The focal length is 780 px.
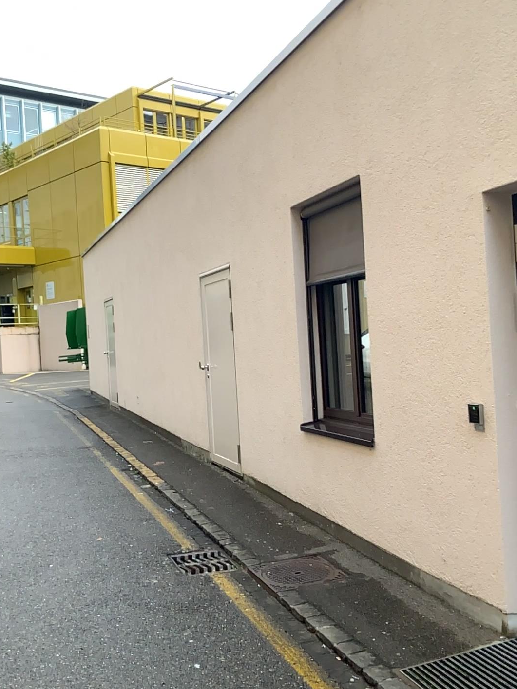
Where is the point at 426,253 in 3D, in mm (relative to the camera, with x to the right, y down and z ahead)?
(919, -501, 4305)

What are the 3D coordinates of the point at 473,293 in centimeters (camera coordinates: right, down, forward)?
(107, -25, 391)

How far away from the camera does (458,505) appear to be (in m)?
4.16

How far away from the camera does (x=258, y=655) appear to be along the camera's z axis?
3.80m

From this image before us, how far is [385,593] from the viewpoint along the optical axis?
4.63 metres

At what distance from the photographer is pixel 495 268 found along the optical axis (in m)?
3.79

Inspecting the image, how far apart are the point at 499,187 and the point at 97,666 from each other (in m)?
2.93

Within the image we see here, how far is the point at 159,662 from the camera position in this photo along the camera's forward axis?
3718mm

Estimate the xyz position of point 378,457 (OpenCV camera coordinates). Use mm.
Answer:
(765, 724, 5017)

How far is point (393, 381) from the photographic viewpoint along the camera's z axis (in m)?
4.76

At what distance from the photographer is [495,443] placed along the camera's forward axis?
3891 millimetres

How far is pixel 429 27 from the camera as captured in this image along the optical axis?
4132mm

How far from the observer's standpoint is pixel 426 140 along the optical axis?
13.8 ft
